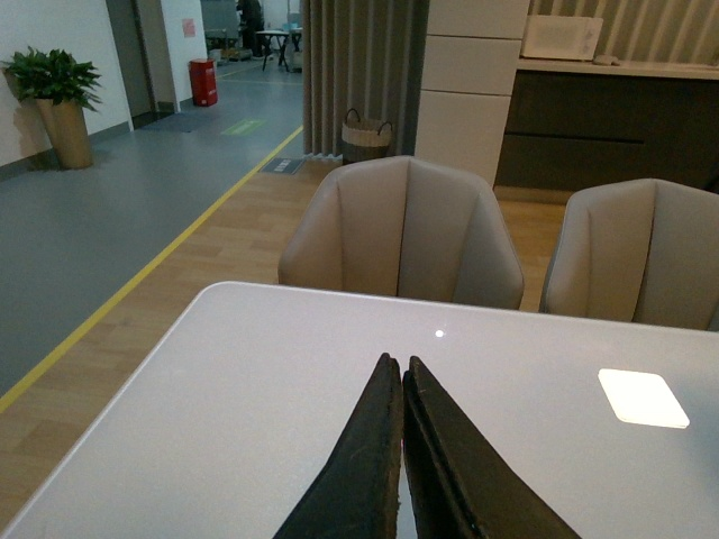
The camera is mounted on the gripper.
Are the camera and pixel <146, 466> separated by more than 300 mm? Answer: yes
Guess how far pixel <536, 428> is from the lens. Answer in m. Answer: It's 0.544 m away.
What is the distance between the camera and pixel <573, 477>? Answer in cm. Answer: Approximately 48.3 cm.
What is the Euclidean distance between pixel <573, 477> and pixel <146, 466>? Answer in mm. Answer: roughly 464 mm
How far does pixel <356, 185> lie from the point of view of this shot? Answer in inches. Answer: Somewhere near 35.2 in.
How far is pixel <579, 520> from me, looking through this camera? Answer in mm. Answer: I'd say 442 mm.
